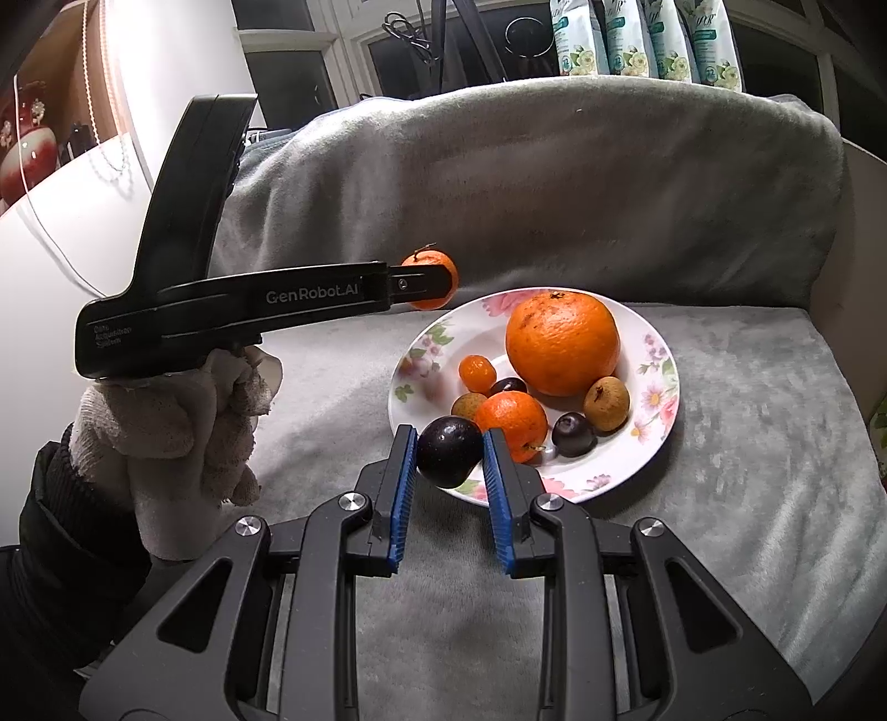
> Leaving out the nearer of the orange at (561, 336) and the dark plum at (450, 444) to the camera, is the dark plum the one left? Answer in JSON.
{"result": "no"}
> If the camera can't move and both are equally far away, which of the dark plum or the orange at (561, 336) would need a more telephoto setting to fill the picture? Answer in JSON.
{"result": "the dark plum"}
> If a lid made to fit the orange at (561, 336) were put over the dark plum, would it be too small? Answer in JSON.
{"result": "no"}
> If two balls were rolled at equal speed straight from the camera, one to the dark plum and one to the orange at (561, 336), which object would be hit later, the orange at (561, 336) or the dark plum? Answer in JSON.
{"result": "the orange"}
